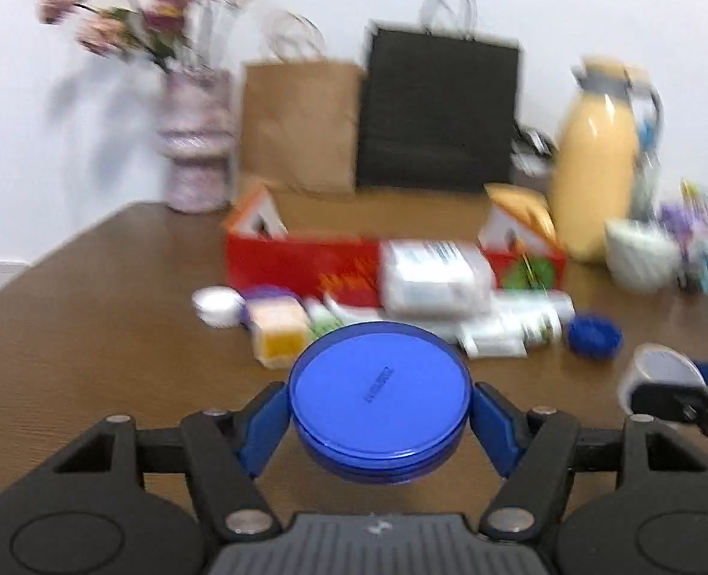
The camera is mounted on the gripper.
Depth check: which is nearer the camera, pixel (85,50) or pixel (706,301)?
Pixel (706,301).
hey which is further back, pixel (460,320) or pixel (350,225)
Pixel (350,225).
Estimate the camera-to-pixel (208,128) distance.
25.9 inches.
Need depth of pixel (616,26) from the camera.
26.4 inches.
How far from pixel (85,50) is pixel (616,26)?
42.2 inches.
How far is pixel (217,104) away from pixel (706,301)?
31.7 inches.
